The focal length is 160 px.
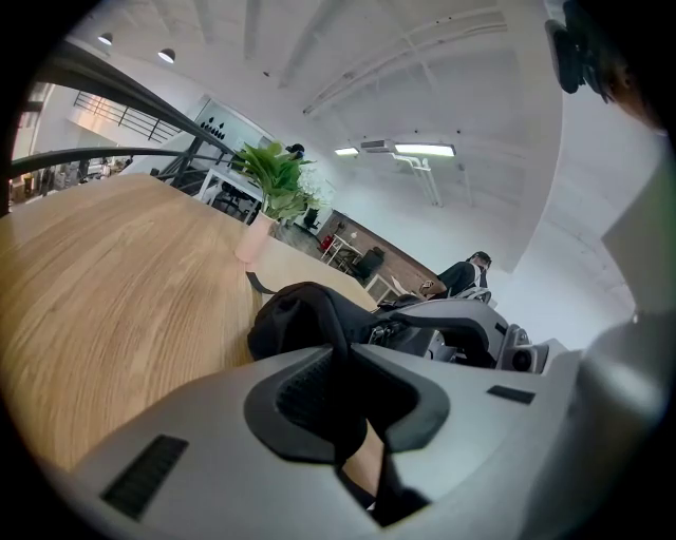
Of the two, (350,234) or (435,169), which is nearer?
(435,169)

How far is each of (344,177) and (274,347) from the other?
6.159m

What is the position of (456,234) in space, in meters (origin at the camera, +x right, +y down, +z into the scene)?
(2.281, -0.652, 2.633)

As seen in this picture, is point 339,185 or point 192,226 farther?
point 339,185

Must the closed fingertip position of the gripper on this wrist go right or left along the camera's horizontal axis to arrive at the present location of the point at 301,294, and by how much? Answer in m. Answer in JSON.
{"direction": "left", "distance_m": 0.039}

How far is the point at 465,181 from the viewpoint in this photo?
2126mm

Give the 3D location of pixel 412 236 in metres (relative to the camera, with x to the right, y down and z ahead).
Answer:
(1.622, -0.695, 3.280)

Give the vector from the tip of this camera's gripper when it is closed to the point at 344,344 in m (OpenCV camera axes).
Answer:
(-0.004, -0.002, -0.009)

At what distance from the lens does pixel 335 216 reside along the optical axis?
515.5 cm

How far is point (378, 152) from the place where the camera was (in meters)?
2.927

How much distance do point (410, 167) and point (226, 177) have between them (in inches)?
136.85

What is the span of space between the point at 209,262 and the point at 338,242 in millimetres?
3950

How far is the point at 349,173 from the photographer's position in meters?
5.273

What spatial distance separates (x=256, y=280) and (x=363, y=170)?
18.648 ft

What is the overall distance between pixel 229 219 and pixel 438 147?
277.2 cm

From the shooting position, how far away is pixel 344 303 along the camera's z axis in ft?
0.412

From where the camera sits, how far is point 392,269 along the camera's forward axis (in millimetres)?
3414

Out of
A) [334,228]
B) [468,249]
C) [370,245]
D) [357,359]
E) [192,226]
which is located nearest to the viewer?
[357,359]

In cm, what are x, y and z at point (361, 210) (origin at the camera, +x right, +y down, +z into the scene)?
(70.0, -174.6, 460.0)

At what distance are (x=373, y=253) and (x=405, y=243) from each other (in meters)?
0.774

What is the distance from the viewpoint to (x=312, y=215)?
5244 millimetres

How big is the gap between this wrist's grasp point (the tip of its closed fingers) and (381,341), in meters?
0.035

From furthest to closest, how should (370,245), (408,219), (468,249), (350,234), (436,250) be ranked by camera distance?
(350,234), (370,245), (408,219), (436,250), (468,249)

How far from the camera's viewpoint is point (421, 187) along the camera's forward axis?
2943 millimetres

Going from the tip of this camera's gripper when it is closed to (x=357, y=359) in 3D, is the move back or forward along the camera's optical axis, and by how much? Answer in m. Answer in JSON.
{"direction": "back", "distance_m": 0.021}

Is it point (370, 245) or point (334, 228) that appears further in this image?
point (334, 228)

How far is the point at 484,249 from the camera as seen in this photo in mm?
2209
